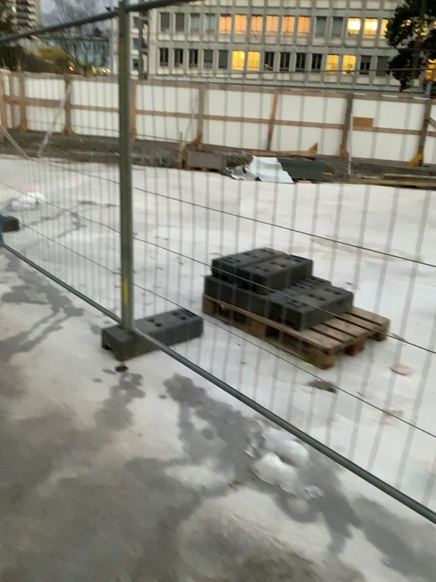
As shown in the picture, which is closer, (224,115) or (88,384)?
(224,115)

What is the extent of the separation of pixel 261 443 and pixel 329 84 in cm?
157

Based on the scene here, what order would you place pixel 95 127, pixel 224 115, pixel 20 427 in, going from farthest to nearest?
1. pixel 95 127
2. pixel 20 427
3. pixel 224 115

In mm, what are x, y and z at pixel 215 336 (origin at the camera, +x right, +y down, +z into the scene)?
(-10, 358, 3332)

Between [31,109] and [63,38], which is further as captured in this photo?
[31,109]

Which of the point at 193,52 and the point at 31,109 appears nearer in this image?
the point at 193,52

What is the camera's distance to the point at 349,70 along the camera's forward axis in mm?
1624

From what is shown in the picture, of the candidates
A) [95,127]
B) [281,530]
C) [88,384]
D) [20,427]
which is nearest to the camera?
[281,530]

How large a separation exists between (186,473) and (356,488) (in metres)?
0.72

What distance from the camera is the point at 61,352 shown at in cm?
303

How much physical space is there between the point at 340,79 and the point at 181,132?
0.89 m

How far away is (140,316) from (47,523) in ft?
5.87

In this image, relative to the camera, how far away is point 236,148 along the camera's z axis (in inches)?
85.0

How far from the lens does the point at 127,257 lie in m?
2.87

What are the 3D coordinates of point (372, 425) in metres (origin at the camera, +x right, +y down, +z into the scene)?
(0.80, 0.73, 2.50)

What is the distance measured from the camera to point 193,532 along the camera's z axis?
1776 millimetres

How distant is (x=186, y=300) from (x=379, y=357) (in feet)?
4.95

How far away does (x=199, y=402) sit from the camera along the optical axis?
2.58 m

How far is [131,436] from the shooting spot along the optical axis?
2283 millimetres

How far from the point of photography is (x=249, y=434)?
2.33 meters

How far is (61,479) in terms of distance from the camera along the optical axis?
6.54 ft

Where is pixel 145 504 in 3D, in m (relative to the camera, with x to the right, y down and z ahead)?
(-0.28, 0.86, 1.89)

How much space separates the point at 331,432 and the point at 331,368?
0.68 meters
